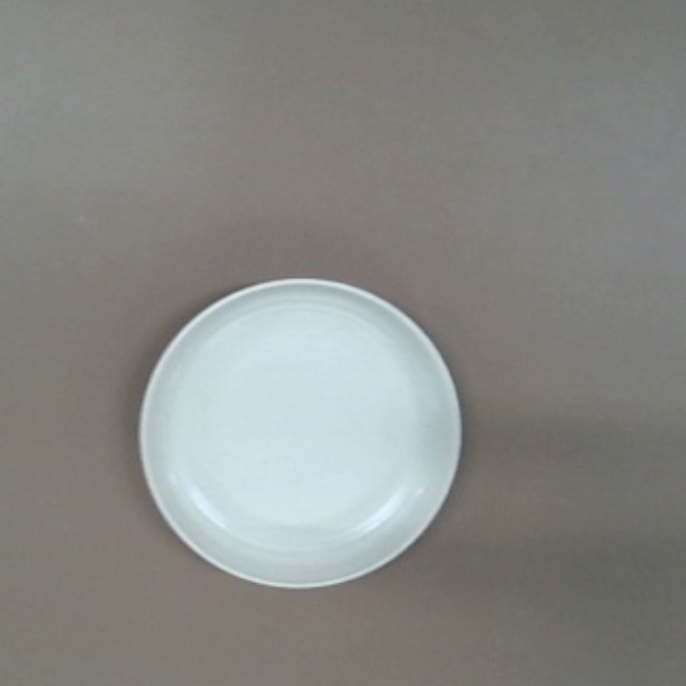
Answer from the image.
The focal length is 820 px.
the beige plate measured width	0.200 metres
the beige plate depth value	0.528 metres
